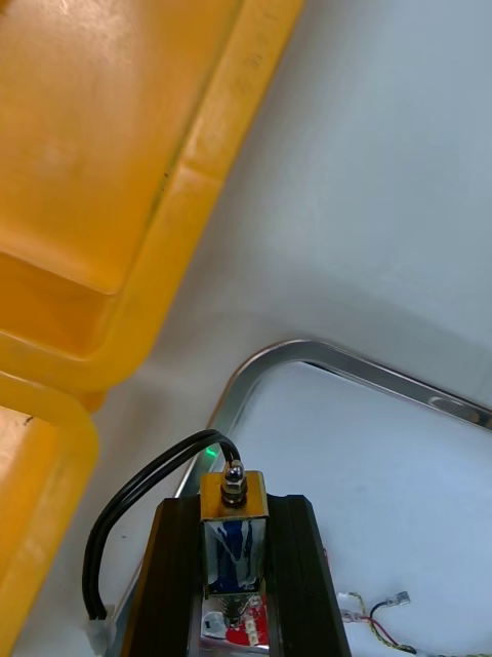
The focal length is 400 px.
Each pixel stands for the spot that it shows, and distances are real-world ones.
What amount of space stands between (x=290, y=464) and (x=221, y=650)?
0.16m

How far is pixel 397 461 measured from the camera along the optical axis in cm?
25.9

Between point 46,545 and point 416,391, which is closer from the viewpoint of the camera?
point 46,545

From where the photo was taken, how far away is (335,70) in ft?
0.62

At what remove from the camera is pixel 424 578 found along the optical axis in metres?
0.30

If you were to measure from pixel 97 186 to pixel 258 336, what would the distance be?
0.370 feet

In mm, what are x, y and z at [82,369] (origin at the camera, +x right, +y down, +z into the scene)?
(-57, 19, 149)

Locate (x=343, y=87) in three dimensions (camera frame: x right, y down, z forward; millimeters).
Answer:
(52, -111, 192)

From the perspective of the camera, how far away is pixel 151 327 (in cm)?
14.7

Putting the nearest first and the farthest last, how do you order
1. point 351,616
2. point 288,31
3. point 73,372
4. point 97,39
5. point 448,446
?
point 288,31 < point 73,372 < point 97,39 < point 448,446 < point 351,616

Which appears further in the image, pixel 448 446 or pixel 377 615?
pixel 377 615

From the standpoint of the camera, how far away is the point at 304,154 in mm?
200

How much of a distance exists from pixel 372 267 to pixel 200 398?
122 mm

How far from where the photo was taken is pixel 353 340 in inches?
9.21

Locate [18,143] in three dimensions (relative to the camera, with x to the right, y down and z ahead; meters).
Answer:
(-0.099, -0.080, 0.182)

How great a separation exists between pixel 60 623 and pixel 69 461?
197mm

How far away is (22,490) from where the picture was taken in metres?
0.23

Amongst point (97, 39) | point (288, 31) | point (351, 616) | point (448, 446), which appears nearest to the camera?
point (288, 31)

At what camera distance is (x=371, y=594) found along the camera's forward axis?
11.61 inches

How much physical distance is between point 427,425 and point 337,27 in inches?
8.92

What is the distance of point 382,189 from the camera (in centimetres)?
20.9

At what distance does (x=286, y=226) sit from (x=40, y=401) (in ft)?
0.46

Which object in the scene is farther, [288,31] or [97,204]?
[97,204]
